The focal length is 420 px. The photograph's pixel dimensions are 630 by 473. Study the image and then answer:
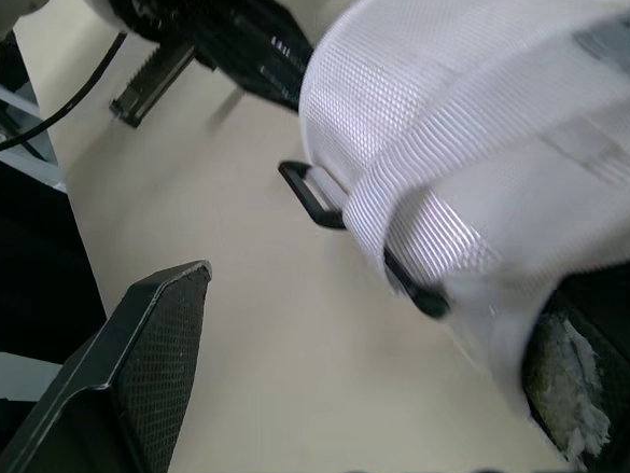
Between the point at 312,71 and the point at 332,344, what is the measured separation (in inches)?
3.49

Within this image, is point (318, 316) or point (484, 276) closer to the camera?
point (484, 276)

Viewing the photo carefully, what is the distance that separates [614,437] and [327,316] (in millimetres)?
97

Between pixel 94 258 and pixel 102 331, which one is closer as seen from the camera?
pixel 102 331

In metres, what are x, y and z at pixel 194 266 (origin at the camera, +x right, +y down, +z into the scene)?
(-0.027, 0.007, 0.093)

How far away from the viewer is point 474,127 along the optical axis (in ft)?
0.242

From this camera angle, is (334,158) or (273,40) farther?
(273,40)

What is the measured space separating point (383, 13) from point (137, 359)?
0.102m

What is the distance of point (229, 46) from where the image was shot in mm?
155

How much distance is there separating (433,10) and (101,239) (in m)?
0.223

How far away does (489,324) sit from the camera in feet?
0.243

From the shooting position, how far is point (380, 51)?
107mm

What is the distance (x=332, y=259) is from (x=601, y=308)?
0.099m

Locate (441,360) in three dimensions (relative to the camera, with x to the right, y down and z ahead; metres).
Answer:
(0.037, 0.037, 0.124)

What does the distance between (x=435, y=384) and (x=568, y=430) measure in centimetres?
5.2

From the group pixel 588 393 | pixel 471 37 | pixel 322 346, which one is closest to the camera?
pixel 588 393

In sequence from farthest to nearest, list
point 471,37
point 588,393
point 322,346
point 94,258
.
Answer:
point 94,258, point 322,346, point 471,37, point 588,393

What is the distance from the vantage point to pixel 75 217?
27.7 centimetres

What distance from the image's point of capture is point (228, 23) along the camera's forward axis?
155mm

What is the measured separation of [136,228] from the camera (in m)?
0.234

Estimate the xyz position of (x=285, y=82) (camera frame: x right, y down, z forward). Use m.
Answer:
(-0.010, -0.053, 0.145)

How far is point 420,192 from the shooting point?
0.078 meters

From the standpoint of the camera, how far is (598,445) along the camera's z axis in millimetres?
66
